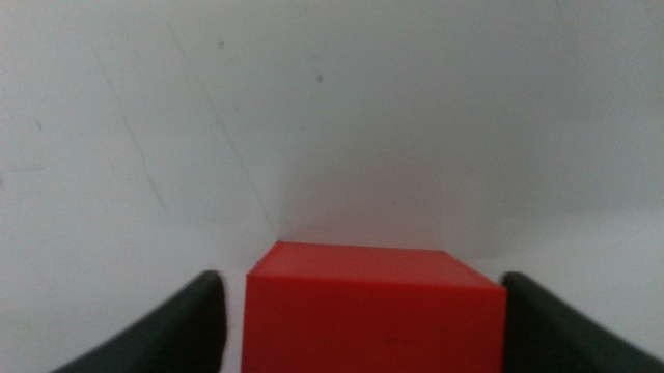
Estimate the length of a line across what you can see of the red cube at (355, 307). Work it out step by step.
Physical size ≈ 5.2 cm
Opposite edges: (245, 307), (504, 307)
Size in pixels = 504 - 245 = 259 px
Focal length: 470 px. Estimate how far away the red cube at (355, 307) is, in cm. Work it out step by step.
Depth = focal length * physical size / size in pixels = 470 * 5.2 / 259 = 9.4 cm
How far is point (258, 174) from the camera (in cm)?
13.9
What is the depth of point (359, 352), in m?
0.089
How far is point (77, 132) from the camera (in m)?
0.137
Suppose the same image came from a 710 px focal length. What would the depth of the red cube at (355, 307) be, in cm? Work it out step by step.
Depth = focal length * physical size / size in pixels = 710 * 5.2 / 259 = 14.3 cm
